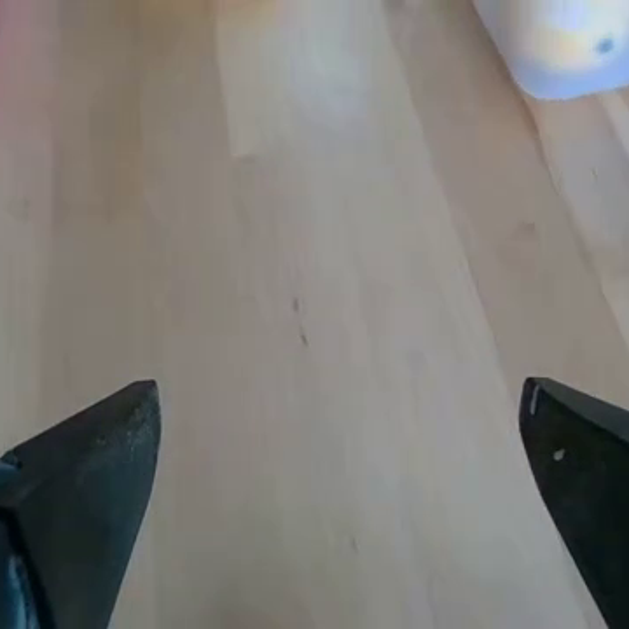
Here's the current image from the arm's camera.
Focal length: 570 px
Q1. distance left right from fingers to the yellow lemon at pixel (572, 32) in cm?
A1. 11.2 cm right.

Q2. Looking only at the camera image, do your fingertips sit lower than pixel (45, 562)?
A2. No.

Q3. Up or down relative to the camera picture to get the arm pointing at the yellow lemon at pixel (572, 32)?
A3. Up.

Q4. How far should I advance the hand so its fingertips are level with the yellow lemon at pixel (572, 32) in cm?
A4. Approximately 16.8 cm.

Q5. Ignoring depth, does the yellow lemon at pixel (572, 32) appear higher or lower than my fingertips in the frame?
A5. Higher.

